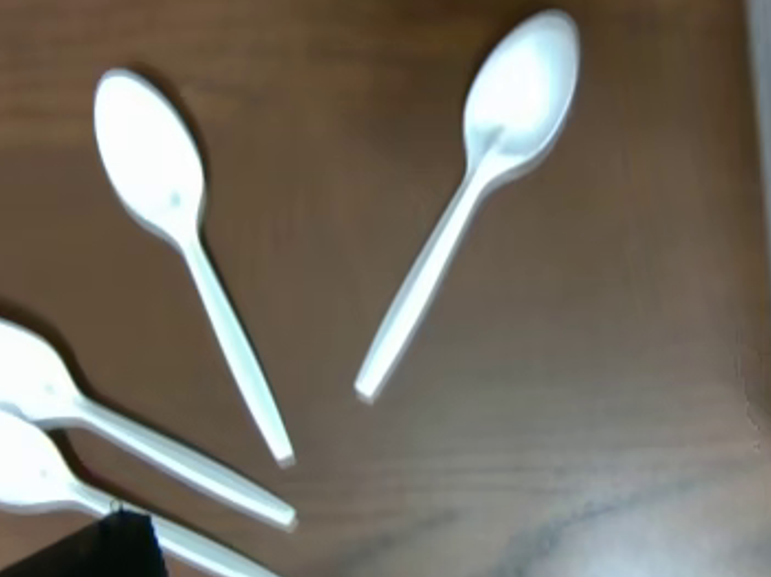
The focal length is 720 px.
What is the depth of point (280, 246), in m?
0.296
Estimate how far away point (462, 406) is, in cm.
29.6
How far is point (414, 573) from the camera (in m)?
0.303
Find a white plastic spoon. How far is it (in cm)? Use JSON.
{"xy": [150, 154], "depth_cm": 28.7}
